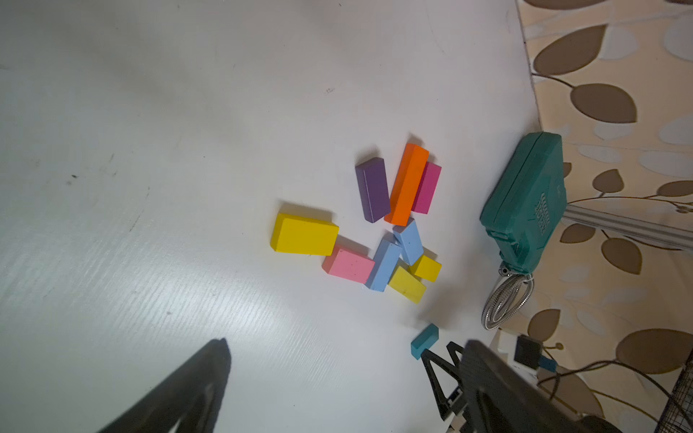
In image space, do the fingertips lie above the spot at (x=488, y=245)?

no

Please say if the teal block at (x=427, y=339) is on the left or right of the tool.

right

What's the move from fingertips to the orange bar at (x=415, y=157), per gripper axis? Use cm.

right 7.9 cm / up 1.9 cm / forward 21.2 cm

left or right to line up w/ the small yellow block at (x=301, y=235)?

left

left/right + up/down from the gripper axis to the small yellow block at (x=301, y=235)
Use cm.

left 3.9 cm / down 2.5 cm

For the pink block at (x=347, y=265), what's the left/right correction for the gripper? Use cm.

right 0.2 cm

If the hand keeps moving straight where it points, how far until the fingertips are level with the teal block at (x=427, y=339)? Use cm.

22.3 cm

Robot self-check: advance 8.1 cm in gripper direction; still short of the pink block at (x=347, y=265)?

yes

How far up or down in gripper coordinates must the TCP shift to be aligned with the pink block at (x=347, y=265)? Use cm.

down 7.5 cm

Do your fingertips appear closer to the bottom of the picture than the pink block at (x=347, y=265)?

yes

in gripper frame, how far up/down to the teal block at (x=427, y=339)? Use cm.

down 28.3 cm

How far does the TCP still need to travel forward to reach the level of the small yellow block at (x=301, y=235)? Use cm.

12.4 cm

